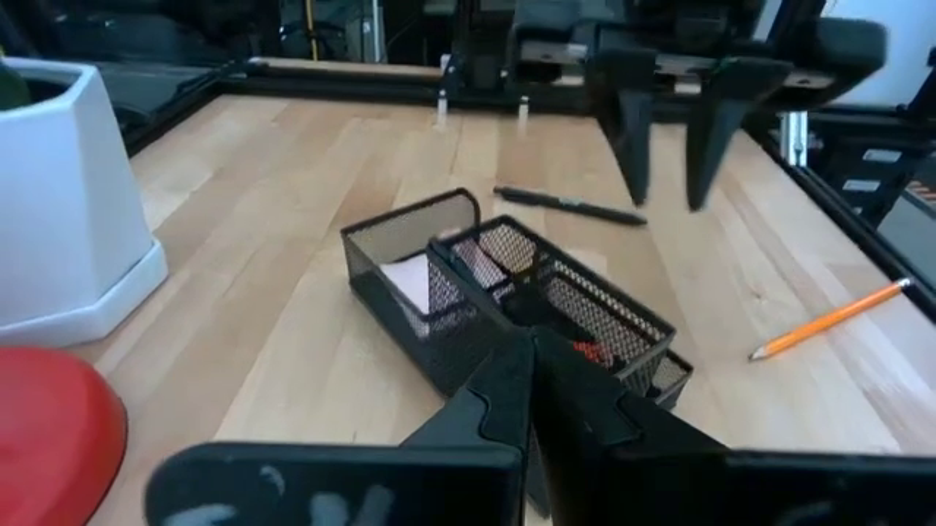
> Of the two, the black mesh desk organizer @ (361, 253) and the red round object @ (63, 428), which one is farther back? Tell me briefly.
It's the black mesh desk organizer.
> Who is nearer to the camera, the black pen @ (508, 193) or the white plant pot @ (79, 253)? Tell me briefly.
The closer one is the white plant pot.
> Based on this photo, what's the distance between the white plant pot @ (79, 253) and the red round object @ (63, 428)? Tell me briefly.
Somewhere around 0.105 metres.
